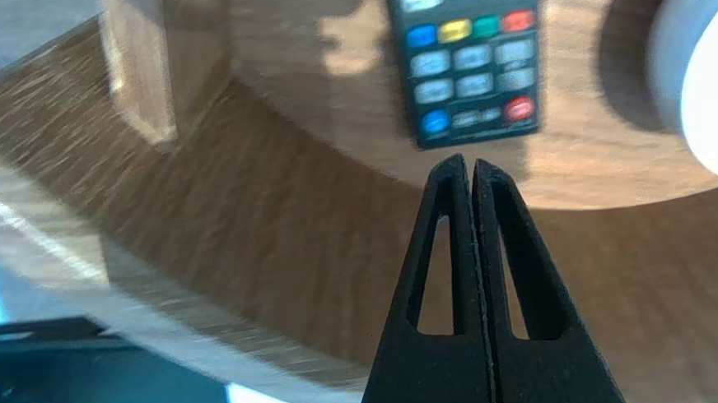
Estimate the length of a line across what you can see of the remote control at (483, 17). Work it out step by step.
Real size ≈ 4.7 cm
Edges: (391, 18), (538, 17)
Size in the image = sqrt((538 - 391)^2 + (18 - 17)^2) = 147 px
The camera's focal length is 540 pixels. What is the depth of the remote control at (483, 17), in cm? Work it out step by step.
Distance = focal length * real size / size in the image = 540 * 4.7 / 147 = 17.3 cm
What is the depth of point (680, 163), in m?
0.229
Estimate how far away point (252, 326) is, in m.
0.125
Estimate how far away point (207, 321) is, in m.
0.121
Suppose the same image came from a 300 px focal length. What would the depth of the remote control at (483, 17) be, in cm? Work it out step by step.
Distance = focal length * real size / size in the image = 300 * 4.7 / 147 = 9.6 cm
